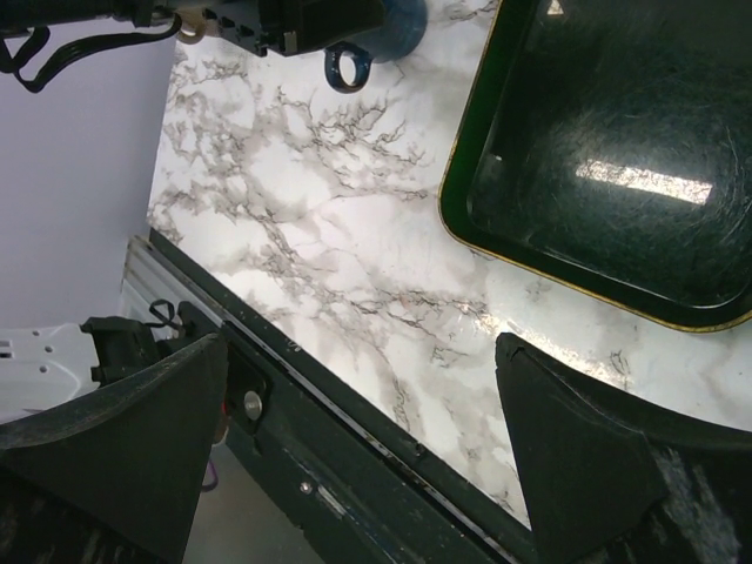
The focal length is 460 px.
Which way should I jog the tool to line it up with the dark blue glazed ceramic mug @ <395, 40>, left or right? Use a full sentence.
To line up with the dark blue glazed ceramic mug @ <395, 40>, the gripper must shift right.
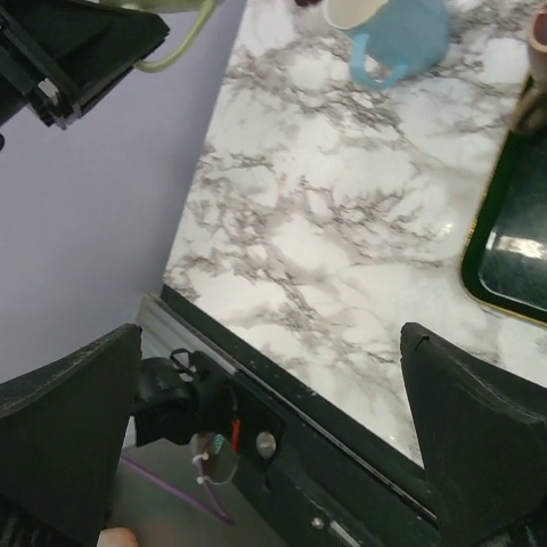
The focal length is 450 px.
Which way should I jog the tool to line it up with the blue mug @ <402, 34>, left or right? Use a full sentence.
To line up with the blue mug @ <402, 34>, the gripper must shift right.
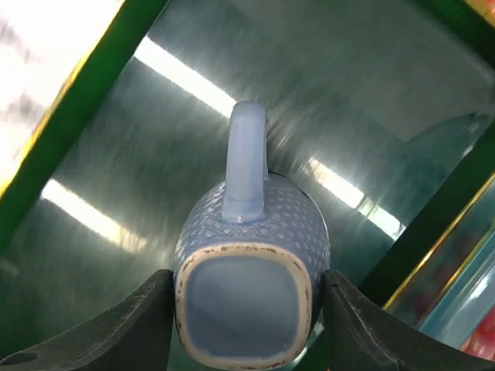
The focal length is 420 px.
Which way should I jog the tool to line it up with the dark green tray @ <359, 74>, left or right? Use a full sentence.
To line up with the dark green tray @ <359, 74>, the gripper must shift right.
